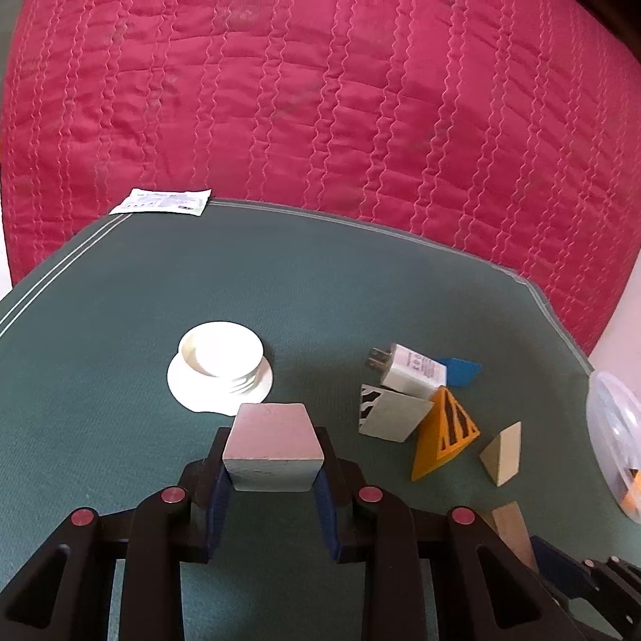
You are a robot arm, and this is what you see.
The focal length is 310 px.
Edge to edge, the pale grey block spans 3cm.
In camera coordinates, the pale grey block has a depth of 10cm.
